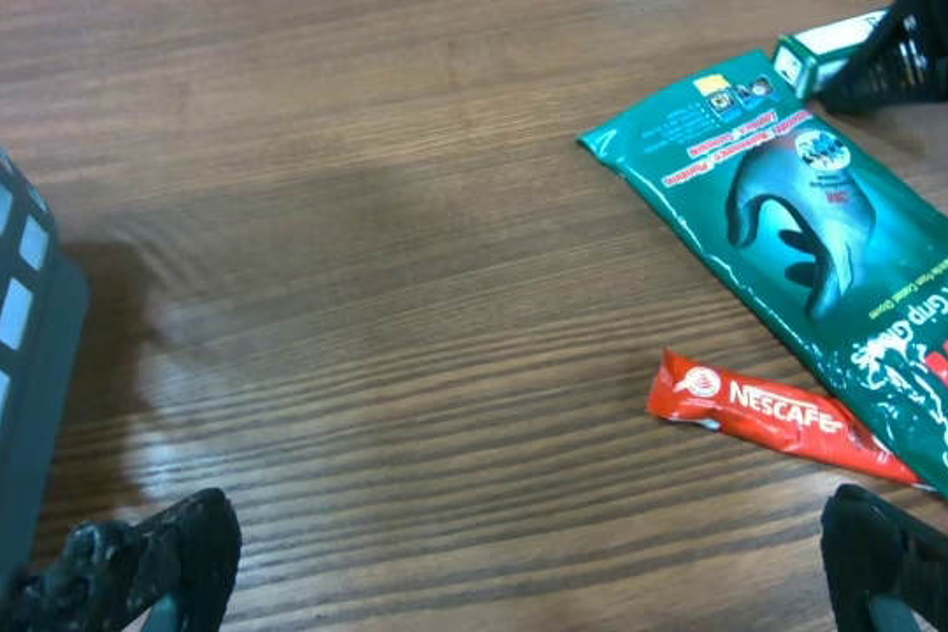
The horizontal and vertical correction to target the small box located at 815,51 is 16.5 cm right and 6.6 cm up.
The distance separating the green packet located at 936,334 from the fingertips is 25.4 cm.
To center on the red sachet, the arm must translate right.
The red sachet lies ahead of the gripper tips, along the gripper axis, by 13.1 cm.
